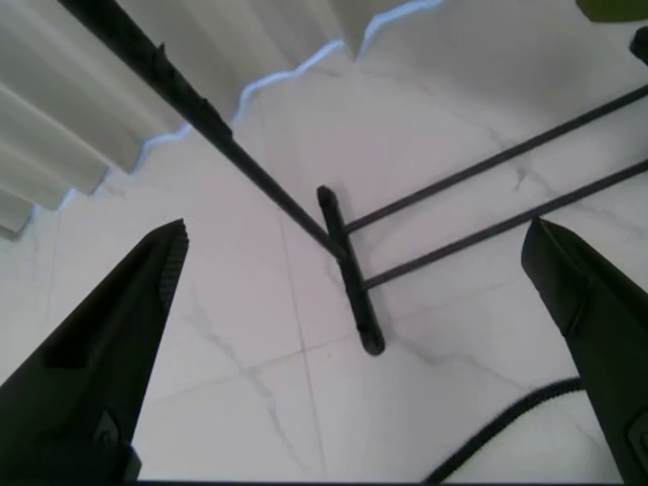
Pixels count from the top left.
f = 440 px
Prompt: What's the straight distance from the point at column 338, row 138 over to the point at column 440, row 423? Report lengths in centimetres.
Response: About 70.7 centimeters.

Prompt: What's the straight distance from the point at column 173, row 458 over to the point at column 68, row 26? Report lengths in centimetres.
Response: About 105.1 centimeters.

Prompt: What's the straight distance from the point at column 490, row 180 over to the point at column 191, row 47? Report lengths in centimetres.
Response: About 82.1 centimeters.

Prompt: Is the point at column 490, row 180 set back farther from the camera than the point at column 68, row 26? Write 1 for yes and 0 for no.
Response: 0

